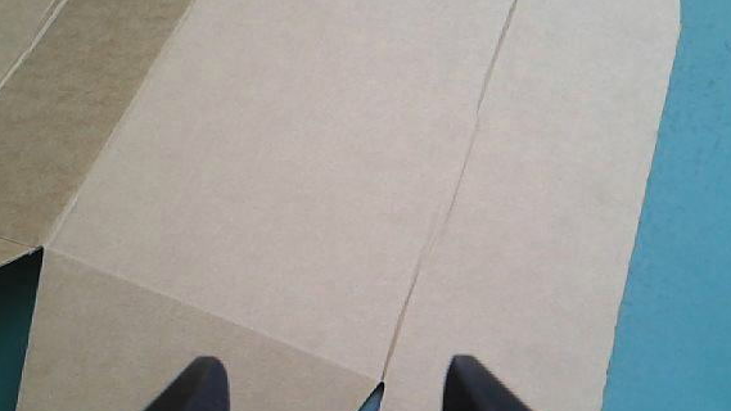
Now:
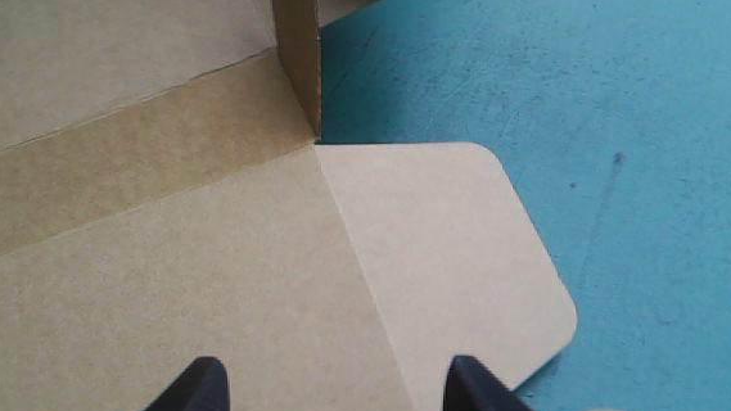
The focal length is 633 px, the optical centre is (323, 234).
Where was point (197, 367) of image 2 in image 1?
on the gripper
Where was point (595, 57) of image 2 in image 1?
out of view
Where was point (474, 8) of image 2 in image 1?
out of view
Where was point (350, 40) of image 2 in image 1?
out of view
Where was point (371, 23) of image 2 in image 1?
out of view
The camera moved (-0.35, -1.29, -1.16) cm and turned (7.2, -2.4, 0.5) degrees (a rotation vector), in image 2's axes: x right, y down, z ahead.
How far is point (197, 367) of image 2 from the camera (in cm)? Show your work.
Same point in image 1: it moves with the camera, so can't triangulate
Estimated depth ≈ 11.3 cm
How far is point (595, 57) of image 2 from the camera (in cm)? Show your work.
Same point in image 1: out of view, so can't triangulate
Estimated depth ≈ 45.4 cm
